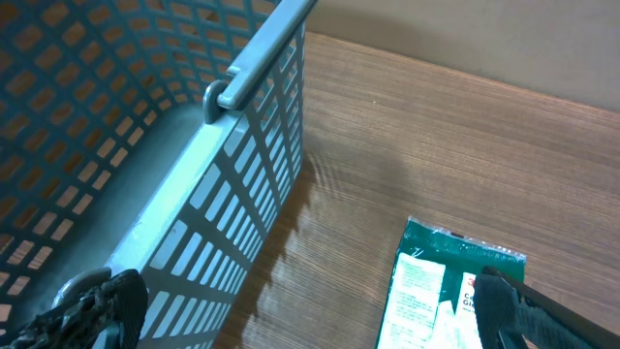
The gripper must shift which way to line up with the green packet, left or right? right
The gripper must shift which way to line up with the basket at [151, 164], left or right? left
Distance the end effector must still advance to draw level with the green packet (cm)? 21.0
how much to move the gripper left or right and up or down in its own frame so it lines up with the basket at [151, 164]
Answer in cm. left by 22.1 and down by 10.5
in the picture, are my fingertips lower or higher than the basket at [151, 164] lower
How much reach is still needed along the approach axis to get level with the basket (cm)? 32.5
